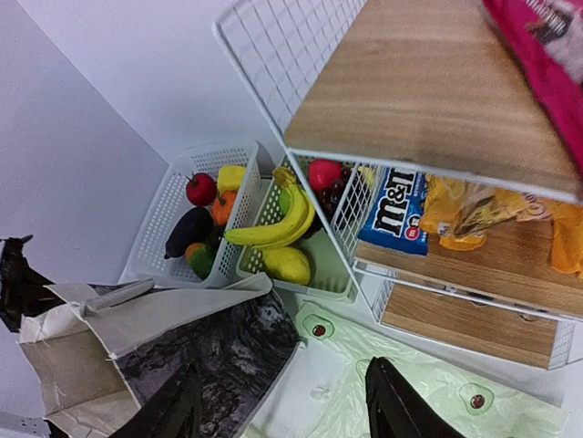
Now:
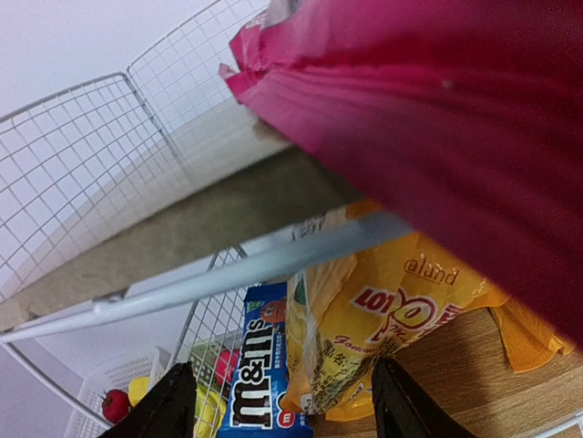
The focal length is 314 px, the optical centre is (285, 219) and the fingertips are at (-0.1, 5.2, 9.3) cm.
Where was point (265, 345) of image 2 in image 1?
[409, 177]
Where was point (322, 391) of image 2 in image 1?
[469, 225]
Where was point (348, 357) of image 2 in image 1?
[500, 214]
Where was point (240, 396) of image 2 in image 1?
[383, 208]
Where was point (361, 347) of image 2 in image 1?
[510, 213]
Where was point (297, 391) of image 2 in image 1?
[438, 218]
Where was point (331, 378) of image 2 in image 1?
[484, 220]
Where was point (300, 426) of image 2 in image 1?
[420, 241]
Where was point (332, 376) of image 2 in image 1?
[485, 220]
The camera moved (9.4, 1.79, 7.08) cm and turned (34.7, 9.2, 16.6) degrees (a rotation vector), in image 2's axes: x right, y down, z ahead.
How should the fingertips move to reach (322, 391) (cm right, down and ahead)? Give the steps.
In image 1: (469, 225)
Lens distortion: too large to triangulate
Depth by eye ≈ 11.1 cm
Right of the camera ≈ 1.5 cm
Down from the camera ≈ 6.8 cm
From the fingertips = (right, down, depth) - fingertips = (1.5, 6.8, 11.1) - (-0.1, 5.2, 9.3) = (1.6, 1.6, 1.8) cm
Is that point where the fingertips would close? no
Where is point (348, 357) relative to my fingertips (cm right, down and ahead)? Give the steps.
In image 1: (500, 214)
Lens distortion: too large to triangulate
Depth by eye ≈ 9.5 cm
Right of the camera ≈ 2.1 cm
Down from the camera ≈ 4.5 cm
From the fingertips = (right, down, depth) - fingertips = (2.1, 4.5, 9.5) - (-0.1, 5.2, 9.3) = (2.2, -0.7, 0.2) cm
Is that point where the fingertips would close? maybe
